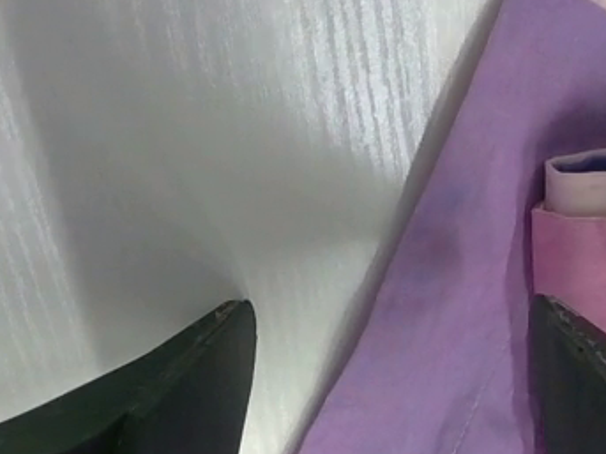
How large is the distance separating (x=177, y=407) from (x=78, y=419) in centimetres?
1.8

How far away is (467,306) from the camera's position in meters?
0.16

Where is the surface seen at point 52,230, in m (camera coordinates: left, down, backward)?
(0.043, 0.001, -0.125)

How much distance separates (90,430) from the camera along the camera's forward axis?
82 millimetres

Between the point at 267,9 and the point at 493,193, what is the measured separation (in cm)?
6.5

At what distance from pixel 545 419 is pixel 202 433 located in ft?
0.21

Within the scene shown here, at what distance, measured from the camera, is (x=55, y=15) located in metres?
0.11

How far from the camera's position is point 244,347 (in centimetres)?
14.2

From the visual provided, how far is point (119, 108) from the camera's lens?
12.1 centimetres

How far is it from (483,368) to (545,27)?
84mm

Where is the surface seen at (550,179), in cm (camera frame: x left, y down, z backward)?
(-5.7, -1.1, -15.4)

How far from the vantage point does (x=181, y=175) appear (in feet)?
0.42

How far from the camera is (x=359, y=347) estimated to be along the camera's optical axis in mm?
157

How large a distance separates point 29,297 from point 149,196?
1.08 inches

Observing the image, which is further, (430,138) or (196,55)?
(430,138)

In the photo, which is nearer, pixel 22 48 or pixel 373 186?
pixel 22 48

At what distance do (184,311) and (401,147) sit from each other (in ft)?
0.18

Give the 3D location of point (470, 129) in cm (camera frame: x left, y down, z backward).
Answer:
(-3.6, -2.1, -14.5)

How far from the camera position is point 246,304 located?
14.4 centimetres

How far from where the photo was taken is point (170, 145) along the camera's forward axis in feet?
0.41
